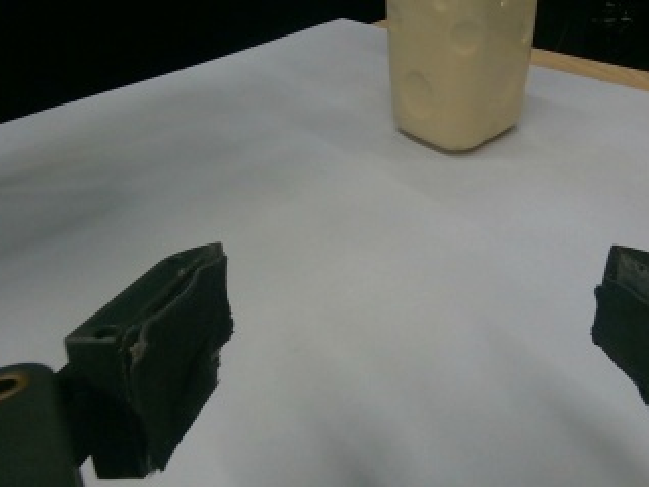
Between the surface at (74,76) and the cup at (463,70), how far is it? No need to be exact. My estimate is 0.56 m.
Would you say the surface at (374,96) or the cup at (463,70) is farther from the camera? Probably the surface at (374,96).
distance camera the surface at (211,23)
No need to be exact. Somewhere near 0.66 m.
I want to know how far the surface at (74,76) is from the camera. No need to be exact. The depth is 0.62 m.
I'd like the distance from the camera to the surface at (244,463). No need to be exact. Looks like 0.17 m.
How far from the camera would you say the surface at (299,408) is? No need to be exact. 0.19 m.
